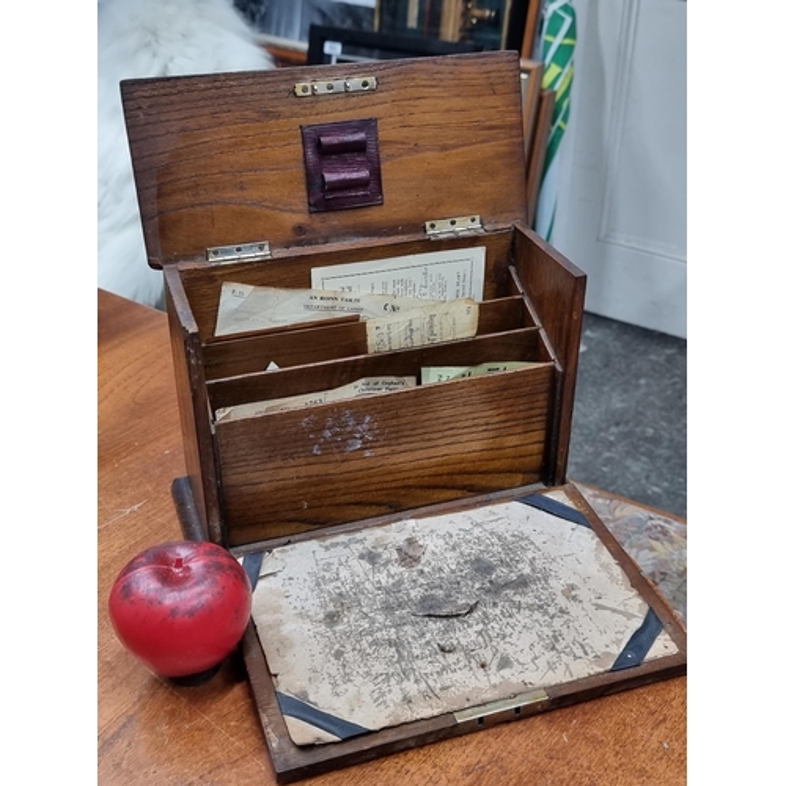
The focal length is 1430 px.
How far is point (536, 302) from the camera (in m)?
1.176
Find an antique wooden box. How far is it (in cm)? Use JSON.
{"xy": [423, 467], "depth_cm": 113.1}
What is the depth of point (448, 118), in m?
1.172
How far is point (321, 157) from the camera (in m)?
1.139
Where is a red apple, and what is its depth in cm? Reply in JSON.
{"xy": [181, 607], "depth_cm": 94.0}
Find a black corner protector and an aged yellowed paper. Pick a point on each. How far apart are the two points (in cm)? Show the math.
Black corner protector: at (318, 717), depth ≈ 95.2 cm
Aged yellowed paper: at (444, 613), depth ≈ 102.3 cm
Difference across the image ≈ 10.4 cm
Depth difference = 102.3 - 95.2 = 7.1 cm
Distance = sqrt(difference across the image^2 + depth difference^2) = sqrt(10.4^2 + 7.1^2) = 12.6 cm
